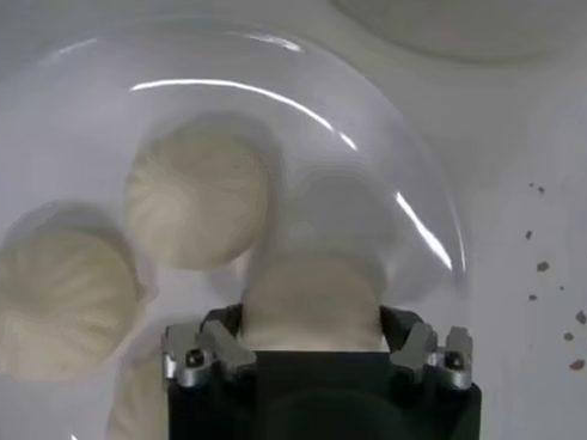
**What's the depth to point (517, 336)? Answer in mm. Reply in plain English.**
Around 247 millimeters.

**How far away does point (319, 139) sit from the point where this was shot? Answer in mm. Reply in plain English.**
Somewhere near 239 millimeters.

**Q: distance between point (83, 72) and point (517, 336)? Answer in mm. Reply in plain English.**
Approximately 308 millimeters.

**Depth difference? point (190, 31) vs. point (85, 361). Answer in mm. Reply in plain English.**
33 millimeters behind.

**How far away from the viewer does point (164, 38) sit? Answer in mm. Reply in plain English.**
Approximately 225 millimeters.

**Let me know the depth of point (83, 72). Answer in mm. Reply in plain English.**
Around 224 millimeters.

